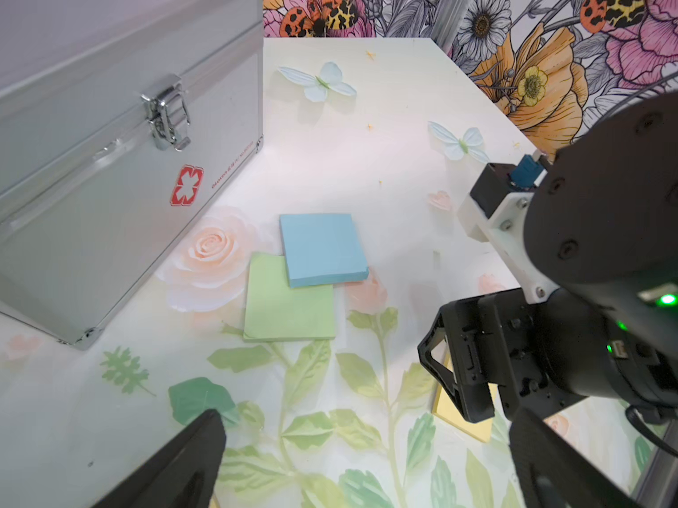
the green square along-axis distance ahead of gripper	0.156m
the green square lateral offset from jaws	left by 0.073m
